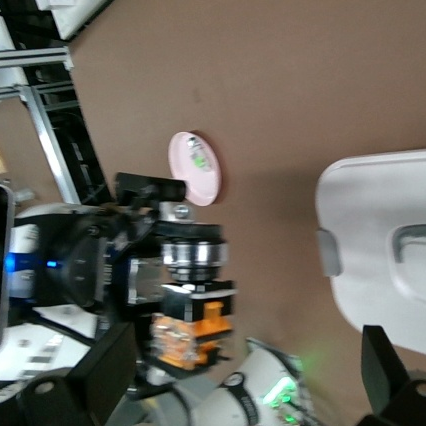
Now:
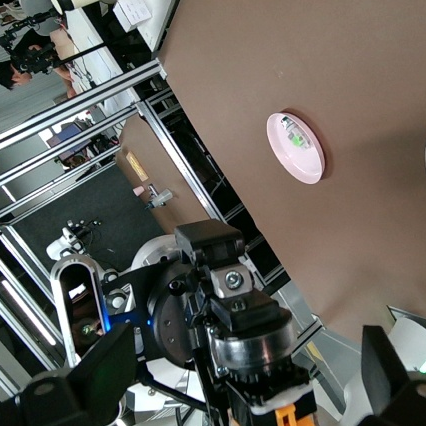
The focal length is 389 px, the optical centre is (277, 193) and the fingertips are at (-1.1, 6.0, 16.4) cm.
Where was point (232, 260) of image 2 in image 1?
[179, 199]
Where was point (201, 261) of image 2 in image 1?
[151, 195]
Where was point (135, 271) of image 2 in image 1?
[42, 215]
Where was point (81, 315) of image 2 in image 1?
out of view
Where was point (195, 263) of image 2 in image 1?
[145, 196]
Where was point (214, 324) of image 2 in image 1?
[165, 236]
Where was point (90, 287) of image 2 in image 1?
[3, 214]
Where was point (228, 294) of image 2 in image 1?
[176, 219]
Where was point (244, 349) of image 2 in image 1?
[194, 252]
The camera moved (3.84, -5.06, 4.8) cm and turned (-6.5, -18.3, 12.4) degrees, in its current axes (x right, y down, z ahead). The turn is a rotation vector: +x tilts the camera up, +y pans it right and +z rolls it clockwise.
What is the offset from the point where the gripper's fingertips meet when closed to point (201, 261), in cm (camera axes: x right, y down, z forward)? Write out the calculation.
Same point in image 1: (151, 195)
Lens distortion: small
Corrected for the turn = (151, 195) rotated by (6.5, 18.3, -12.4) degrees = (277, 164)
Disparity in y = 164 - 261 = -97 px
Pixels from centre = 164 - 193 = -29 px
Depth = (focal length × move down - pixels from centre × move ahead) / disparity = (389 × (-5.06) - (-29) × 4.8) / (-97) = (-1968.34 - (-139.2)) / (-97) = -1829.14 / (-97) = 18.9 cm
Right of the camera = (x - centre x) × depth / focal length = (201 - 277) × 18.9 / 389 = -3.7 cm
Down from the camera = (y - centre y) × depth / focal length = (261 - 193) × 18.9 / 389 = 3.3 cm
Offset = (right, down, depth) - fingertips = (-3.7, 3.3, 18.9) - (-1.1, 6.0, 16.4) = (-2.6, -2.7, 2.5) cm
Between the fingers? no
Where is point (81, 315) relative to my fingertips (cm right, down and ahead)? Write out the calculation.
Same point in image 1: out of view, so can't triangulate
Depth ≈ 26.0 cm
Right of the camera ≈ -13.3 cm
Down from the camera ≈ 8.2 cm
Offset = (right, down, depth) - fingertips = (-13.3, 8.2, 26.0) - (-1.1, 6.0, 16.4) = (-12.2, 2.2, 9.6) cm
Between the fingers? no
